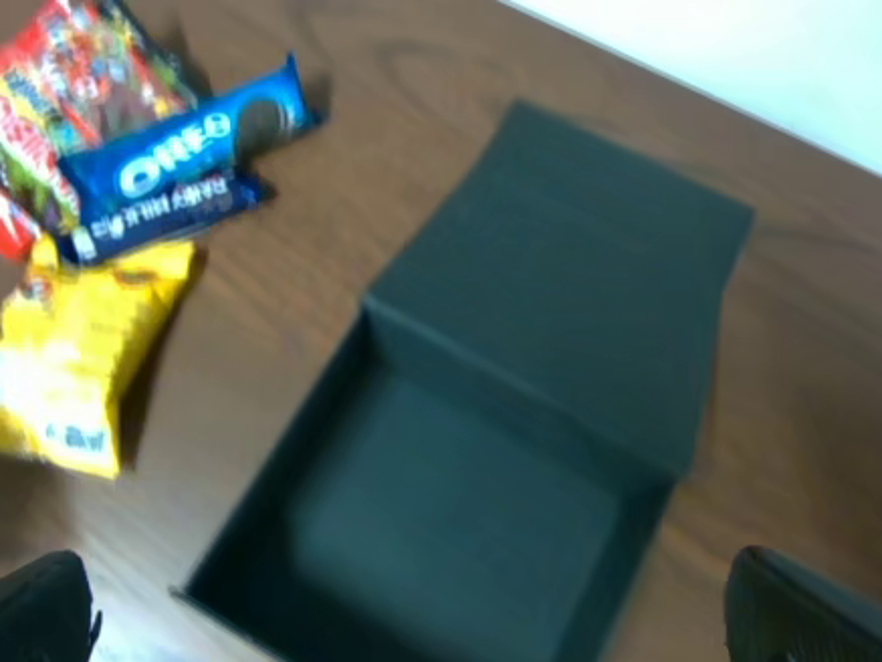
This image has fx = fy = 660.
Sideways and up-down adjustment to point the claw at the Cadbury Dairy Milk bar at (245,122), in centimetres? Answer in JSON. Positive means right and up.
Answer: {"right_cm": -10.8, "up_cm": 3.3}
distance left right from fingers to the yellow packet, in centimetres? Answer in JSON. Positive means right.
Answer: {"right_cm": -19.9}
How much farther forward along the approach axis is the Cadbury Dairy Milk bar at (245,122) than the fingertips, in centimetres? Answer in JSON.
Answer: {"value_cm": 40.6}
